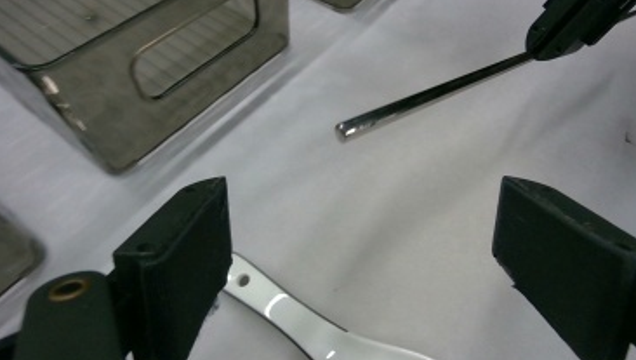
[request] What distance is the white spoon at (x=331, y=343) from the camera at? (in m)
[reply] Somewhere near 0.161 metres.
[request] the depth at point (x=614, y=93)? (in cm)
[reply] It's about 25.8 centimetres away.
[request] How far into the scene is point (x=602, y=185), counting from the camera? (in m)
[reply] It's 0.216 metres away.
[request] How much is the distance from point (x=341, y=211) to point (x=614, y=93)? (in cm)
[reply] Approximately 22.2 centimetres.
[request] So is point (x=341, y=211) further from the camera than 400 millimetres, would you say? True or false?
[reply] false
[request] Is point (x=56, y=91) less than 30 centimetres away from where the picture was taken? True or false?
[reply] true
